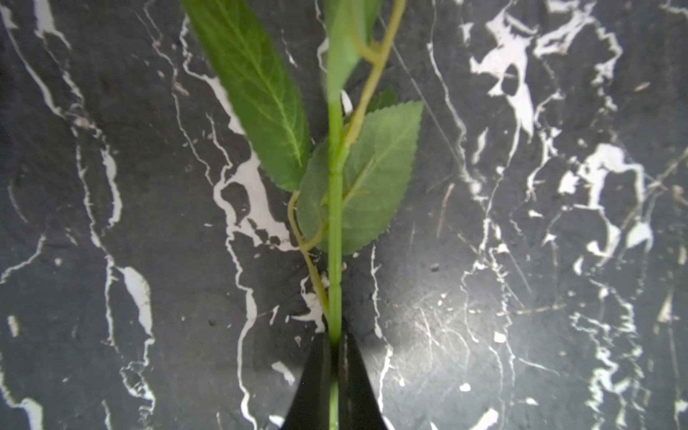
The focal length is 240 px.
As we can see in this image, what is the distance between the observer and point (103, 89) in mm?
82

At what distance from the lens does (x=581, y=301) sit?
92mm

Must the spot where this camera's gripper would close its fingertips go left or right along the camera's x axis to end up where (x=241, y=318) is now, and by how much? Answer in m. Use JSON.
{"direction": "left", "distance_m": 0.037}

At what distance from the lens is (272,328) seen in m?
0.094

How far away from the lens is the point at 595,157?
0.085 metres

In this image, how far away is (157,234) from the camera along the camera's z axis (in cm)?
8.9

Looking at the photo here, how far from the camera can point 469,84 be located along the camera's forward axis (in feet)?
0.269

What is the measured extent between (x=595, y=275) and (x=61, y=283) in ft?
0.667

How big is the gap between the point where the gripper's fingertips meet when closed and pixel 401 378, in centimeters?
2.9

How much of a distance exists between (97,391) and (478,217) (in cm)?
16.4

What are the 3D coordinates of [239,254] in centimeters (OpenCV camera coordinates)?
(-3.6, 1.6, 9.0)

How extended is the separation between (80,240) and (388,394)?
131mm

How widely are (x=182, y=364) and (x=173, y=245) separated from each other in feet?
0.151

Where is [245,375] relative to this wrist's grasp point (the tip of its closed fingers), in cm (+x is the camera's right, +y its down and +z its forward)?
(-3.7, 1.2, 0.1)

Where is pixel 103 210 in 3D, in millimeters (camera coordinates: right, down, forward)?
(-85, 0, 88)

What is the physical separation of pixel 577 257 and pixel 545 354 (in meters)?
0.038

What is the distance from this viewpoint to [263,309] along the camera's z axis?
0.093 meters

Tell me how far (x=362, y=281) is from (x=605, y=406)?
4.43 inches

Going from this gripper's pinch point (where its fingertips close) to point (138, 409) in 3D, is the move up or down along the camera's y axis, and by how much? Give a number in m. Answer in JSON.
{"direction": "down", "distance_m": 0.027}

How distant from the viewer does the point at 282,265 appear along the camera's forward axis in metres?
0.090

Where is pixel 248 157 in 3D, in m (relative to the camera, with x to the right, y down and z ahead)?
(-0.031, -0.017, 0.085)

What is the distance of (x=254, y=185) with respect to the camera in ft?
0.283
